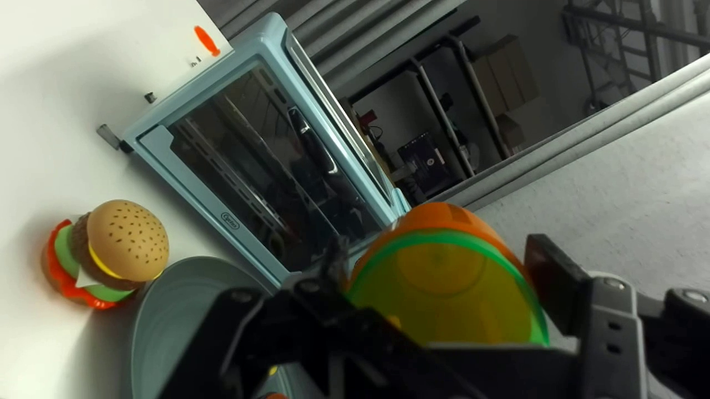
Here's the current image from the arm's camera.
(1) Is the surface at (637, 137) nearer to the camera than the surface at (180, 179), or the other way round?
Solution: the surface at (180, 179)
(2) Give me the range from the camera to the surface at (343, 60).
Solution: 2.15 m
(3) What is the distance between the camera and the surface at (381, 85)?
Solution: 2.53 m
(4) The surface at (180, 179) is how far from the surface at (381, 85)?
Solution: 2.25 m
